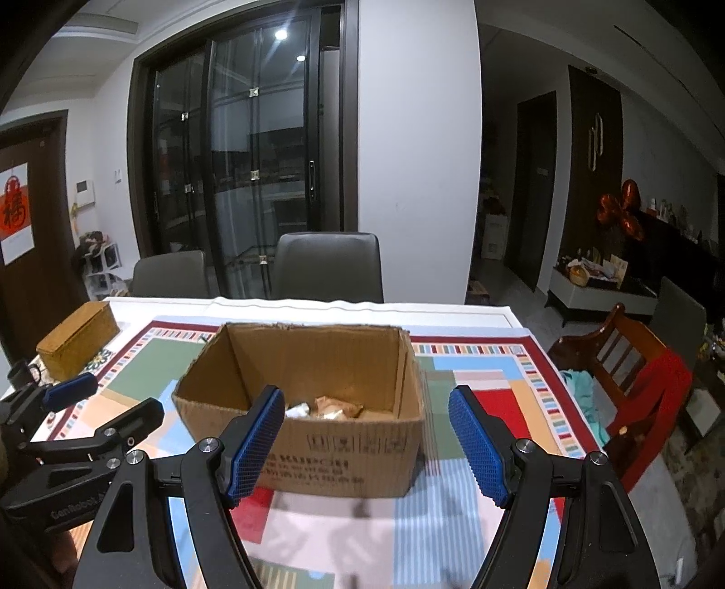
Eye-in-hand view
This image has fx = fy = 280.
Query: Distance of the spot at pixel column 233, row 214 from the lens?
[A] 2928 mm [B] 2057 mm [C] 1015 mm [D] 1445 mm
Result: D
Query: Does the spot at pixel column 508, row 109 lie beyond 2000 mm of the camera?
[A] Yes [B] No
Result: A
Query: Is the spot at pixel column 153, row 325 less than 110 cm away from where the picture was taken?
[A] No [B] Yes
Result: B
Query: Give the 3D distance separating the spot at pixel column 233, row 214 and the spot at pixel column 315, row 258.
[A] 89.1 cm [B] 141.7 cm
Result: A
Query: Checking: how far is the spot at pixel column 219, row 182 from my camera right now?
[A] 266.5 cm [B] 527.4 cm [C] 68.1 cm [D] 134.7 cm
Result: D
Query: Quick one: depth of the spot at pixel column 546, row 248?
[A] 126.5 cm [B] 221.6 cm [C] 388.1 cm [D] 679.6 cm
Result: B
